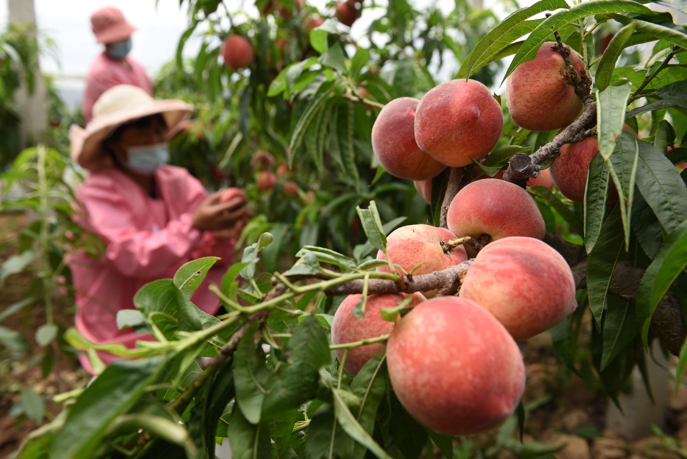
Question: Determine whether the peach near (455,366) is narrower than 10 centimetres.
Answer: Yes.

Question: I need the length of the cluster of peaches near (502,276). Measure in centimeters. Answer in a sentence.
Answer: It's 24.0 centimetres long.

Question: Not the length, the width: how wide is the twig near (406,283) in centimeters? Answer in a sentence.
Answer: I'd put it at 1.0 centimetres.

